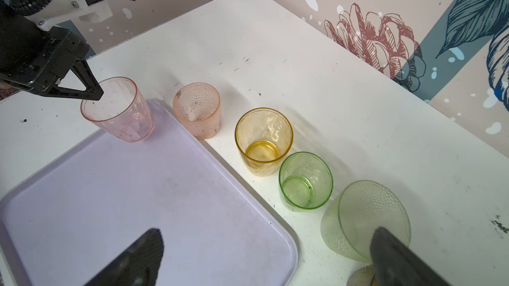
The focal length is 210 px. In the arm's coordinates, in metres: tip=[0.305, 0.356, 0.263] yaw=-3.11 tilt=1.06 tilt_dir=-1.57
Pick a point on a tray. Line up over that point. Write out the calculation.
Tray: at (115, 188)
Spot straight below the gripper: (257, 260)
Offset right in the picture ~ -0.224 m
Offset up in the picture ~ 0.090 m
Picture right, in the arm's axes = (cos(yaw), sin(yaw)) = (cos(-3.11), sin(-3.11)) = (-1.000, -0.032)
Picture up, in the arm's axes = (-sin(yaw), cos(yaw)) = (0.032, -1.000)
Move = offset right * picture right + offset up * picture up = -0.224 * (-1.000, -0.032) + 0.090 * (0.032, -1.000) = (0.227, -0.083) m
New position = tip + move = (0.305, 0.356) + (0.227, -0.083) = (0.532, 0.273) m
Distance to move = sqrt(0.227**2 + (-0.083)**2) = 0.242 m
Lined up to begin with (within 0.02 m)? 0.242 >= 0.02, so no
